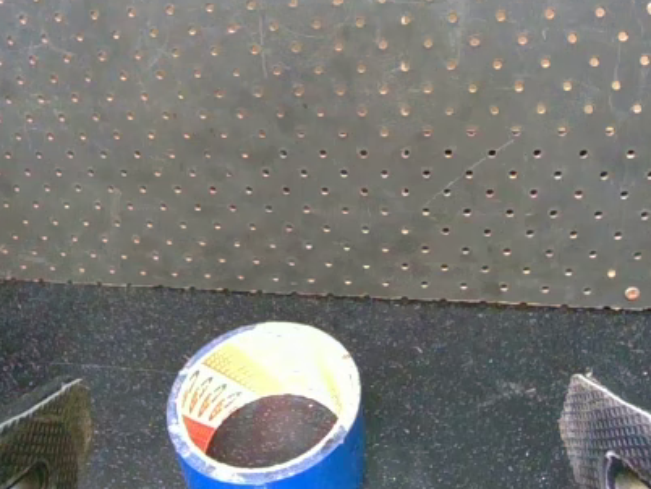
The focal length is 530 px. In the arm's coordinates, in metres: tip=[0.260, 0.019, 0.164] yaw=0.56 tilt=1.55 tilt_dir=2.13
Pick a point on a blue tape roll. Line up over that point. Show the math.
Blue tape roll: at (314, 483)
Where the gripper would land: below the image
Error right in the image: about -0.013 m
Error up in the image: about 0.056 m
Image right, in the arm's axes = (cos(yaw), sin(yaw)) = (cos(0.56), sin(0.56)) = (0.847, 0.531)
Image up, in the arm's axes = (-sin(yaw), cos(yaw)) = (-0.531, 0.847)
Move = error right * image right + error up * image up = -0.013 * (0.847, 0.531) + 0.056 * (-0.531, 0.847) = (-0.041, 0.041) m
Target = tip + move = (0.260, 0.019) + (-0.041, 0.041) = (0.219, 0.060) m
Length of the move = sqrt((-0.041)^2 + 0.041^2) = 0.058 m
Lined up to begin with (within 0.02 m)? 0.058 >= 0.02, so no
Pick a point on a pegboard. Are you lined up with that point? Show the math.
Pegboard: at (512, 117)
Where the gripper would land: below the image
Error right in the image: about 0.102 m
Error up in the image: about 0.231 m
Image right, in the arm's axes = (cos(yaw), sin(yaw)) = (cos(0.56), sin(0.56)) = (0.847, 0.531)
Image up, in the arm's axes = (-sin(yaw), cos(yaw)) = (-0.531, 0.847)
Move = error right * image right + error up * image up = 0.102 * (0.847, 0.531) + 0.231 * (-0.531, 0.847) = (-0.036, 0.250) m
Target = tip + move = (0.260, 0.019) + (-0.036, 0.250) = (0.224, 0.269) m
Length of the move = sqrt((-0.036)^2 + 0.250^2) = 0.253 m
Lined up (within 0.02 m)? 0.253 >= 0.02, so no
